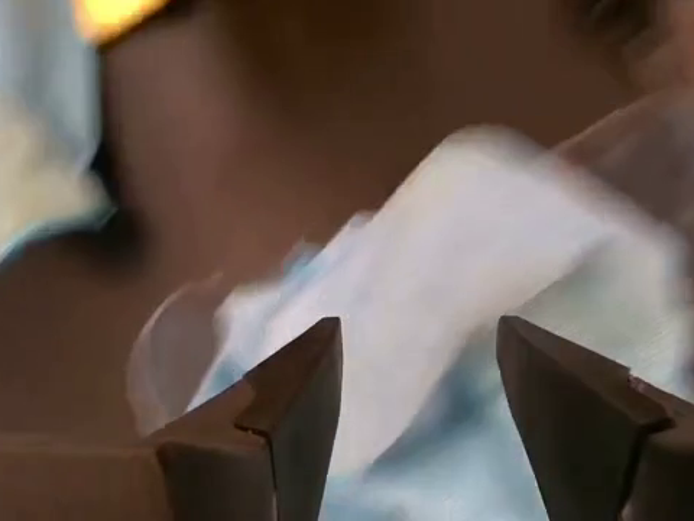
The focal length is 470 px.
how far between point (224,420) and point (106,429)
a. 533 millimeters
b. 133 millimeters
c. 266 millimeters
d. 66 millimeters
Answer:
c
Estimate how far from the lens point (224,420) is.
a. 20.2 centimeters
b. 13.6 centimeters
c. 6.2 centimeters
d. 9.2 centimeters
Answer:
c
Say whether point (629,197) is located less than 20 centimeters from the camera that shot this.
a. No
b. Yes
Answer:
a
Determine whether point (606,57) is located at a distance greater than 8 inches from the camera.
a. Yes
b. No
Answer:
a
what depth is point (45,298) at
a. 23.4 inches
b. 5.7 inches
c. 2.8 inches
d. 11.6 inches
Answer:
d
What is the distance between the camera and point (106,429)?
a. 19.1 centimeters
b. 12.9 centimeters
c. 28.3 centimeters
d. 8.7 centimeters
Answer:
c
